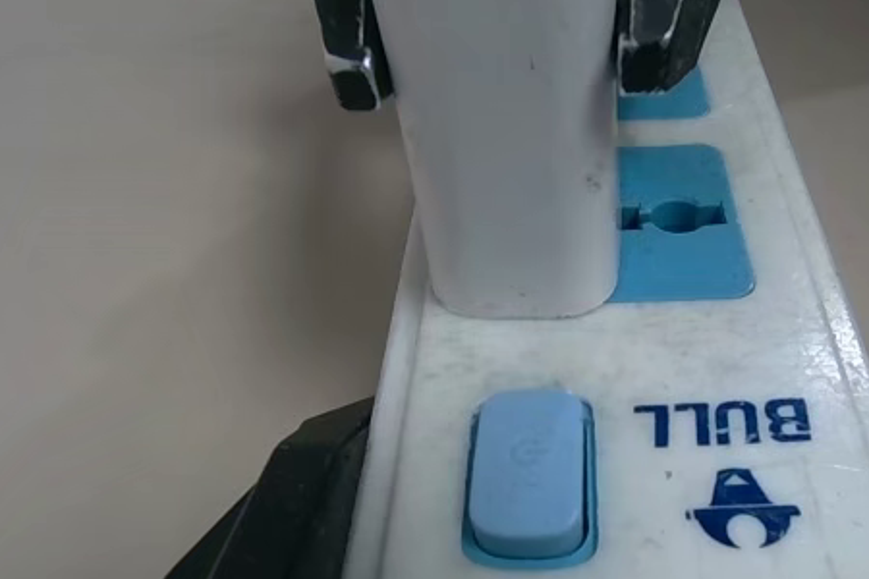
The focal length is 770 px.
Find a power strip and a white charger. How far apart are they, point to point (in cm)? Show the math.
Power strip: pixel (773, 481), depth ≈ 7.5 cm
White charger: pixel (501, 114), depth ≈ 7.0 cm
Gap in the image plane ≈ 4.4 cm
Depth gap = 7.5 - 7.0 = 0.5 cm
Distance = √(gap in the image plane² + depth gap²) = √(4.4² + 0.5²) = 4.4 cm
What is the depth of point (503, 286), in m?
0.088
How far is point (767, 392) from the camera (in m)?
0.083
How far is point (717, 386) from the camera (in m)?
0.084
